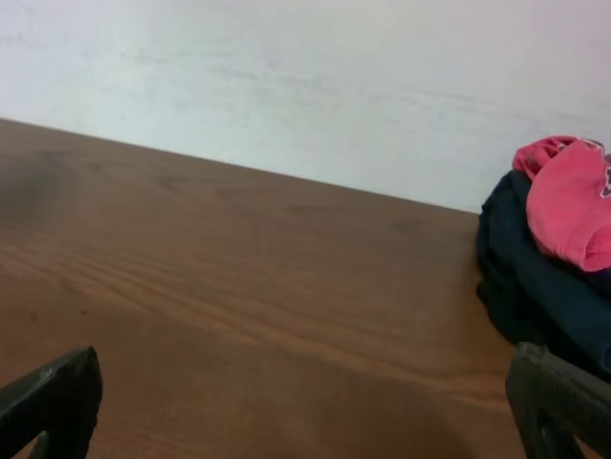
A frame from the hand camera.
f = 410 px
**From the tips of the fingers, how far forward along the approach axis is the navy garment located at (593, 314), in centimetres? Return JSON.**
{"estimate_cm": 17.3}

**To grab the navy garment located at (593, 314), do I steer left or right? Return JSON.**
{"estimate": "right"}

